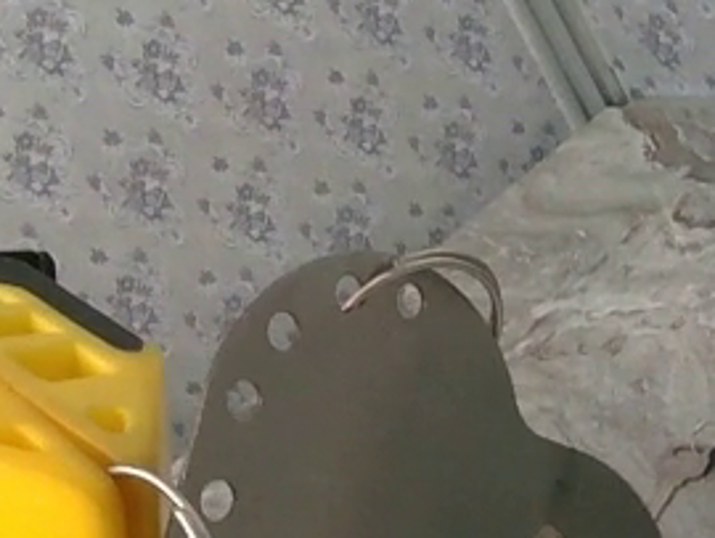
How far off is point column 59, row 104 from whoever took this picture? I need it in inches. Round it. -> 28
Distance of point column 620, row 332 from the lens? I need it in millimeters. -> 601
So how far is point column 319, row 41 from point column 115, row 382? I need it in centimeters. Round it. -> 71
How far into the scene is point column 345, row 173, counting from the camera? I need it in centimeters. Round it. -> 83
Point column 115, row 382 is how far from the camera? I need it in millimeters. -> 118
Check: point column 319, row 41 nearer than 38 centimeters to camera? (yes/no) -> No.
